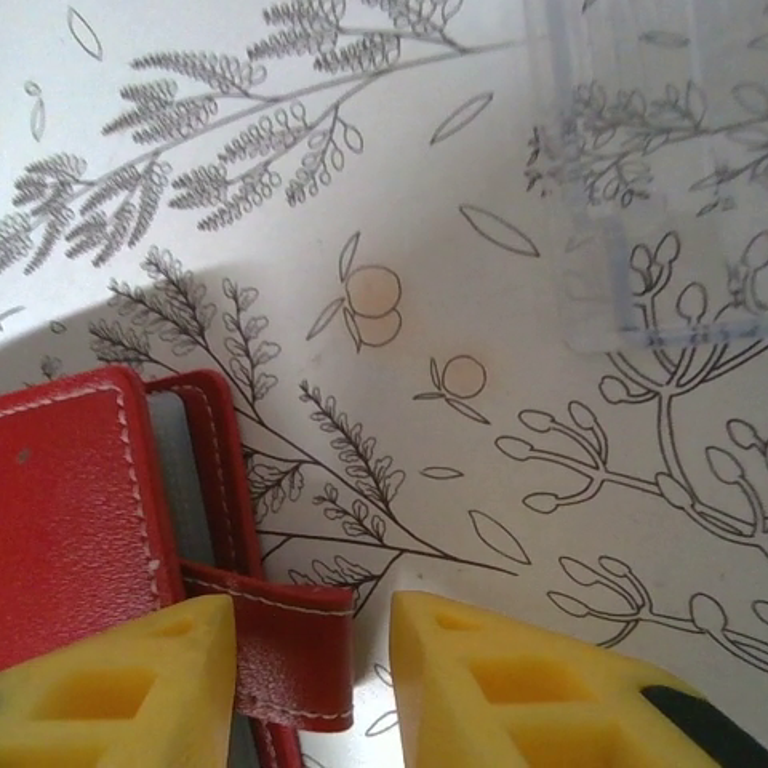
Ignoring sideways offset, the card holder at (29, 512) is ahead of the fingertips along the gripper's pointing direction by 0.021 m.
The lateral offset of the card holder at (29, 512) from the gripper fingertips is 0.050 m left.
Aligning the fingers with the card holder at (29, 512), as seen in the wrist camera, takes a vertical move of 0.004 m up.
